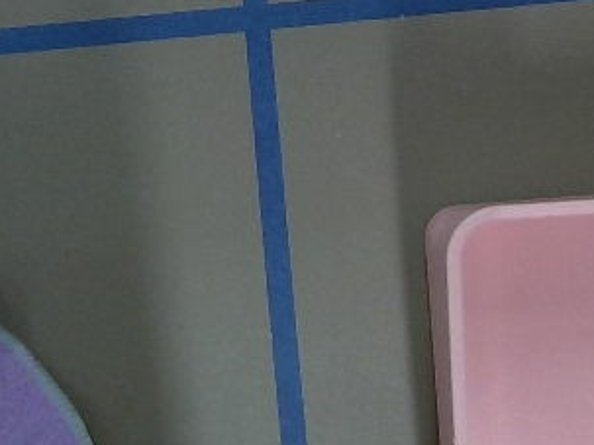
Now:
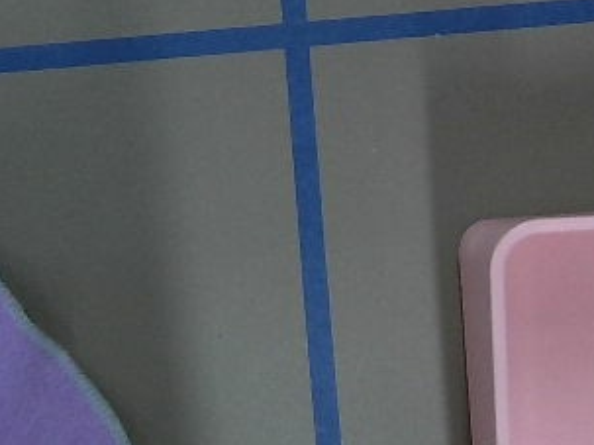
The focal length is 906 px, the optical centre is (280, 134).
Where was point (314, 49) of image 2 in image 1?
[276, 32]
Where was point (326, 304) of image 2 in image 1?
[290, 294]
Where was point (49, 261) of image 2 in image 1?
[6, 252]
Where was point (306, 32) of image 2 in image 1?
[267, 14]
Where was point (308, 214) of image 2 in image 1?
[271, 201]
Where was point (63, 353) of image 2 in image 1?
[21, 346]
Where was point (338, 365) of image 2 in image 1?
[302, 356]
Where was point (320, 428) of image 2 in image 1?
[285, 420]
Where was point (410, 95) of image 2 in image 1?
[375, 78]
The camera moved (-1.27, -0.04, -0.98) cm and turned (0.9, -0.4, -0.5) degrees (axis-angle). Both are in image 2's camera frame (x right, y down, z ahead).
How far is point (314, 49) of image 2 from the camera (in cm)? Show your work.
Match in image 1: (276, 32)
Lens distortion: small
Corrected for the turn = (276, 32) rotated by (-0.9, 0.4, 0.5) degrees = (283, 46)
Disparity in x = 283 − 314 = -31 px
Pixels from centre = 283 − 280 = 3 px
Depth = (focal length × move right − pixels from centre × move ahead) ÷ disparity = (906 × (-1.27) − 3 × (-0.98)) ÷ (-31) = (-1150.62 − (-2.94)) ÷ (-31) = -1147.68 ÷ (-31) = 37.0 cm
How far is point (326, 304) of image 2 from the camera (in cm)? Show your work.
Match in image 1: (290, 294)
Lens distortion: small
Corrected for the turn = (290, 294) rotated by (-0.9, 0.4, 0.5) degrees = (295, 309)
Disparity in x = 295 − 326 = -31 px
Pixels from centre = 295 − 280 = 15 px
Depth = (focal length × move right − pixels from centre × move ahead) ÷ disparity = (906 × (-1.27) − 15 × (-0.98)) ÷ (-31) = (-1150.62 − (-14.7)) ÷ (-31) = -1135.92 ÷ (-31) = 36.6 cm
